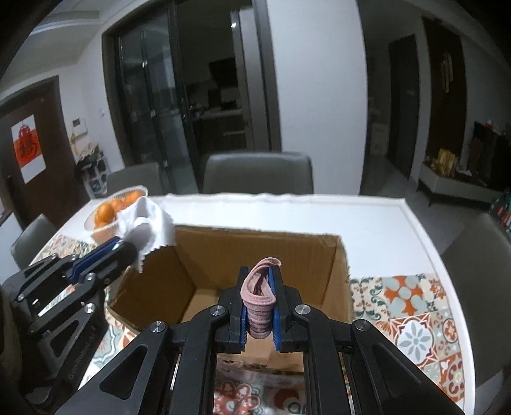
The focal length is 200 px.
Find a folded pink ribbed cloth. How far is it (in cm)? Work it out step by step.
Position in the image: (259, 300)
Edge pixels: (240, 295), (276, 299)
Size in the image = √((276 - 240)² + (299 - 295)²) = 36 px
Actual size ≈ 1.6 cm
Depth = focal length · actual size / size in the image = 200 · 1.6 / 36 = 8.9 cm
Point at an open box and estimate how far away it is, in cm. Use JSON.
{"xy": [255, 252], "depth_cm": 23.7}
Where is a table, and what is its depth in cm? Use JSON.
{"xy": [367, 220], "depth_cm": 44.6}
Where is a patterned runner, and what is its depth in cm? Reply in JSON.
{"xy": [412, 315], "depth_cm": 22.8}
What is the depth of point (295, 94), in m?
1.048
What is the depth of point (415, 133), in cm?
176.2
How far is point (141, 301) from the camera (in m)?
0.197
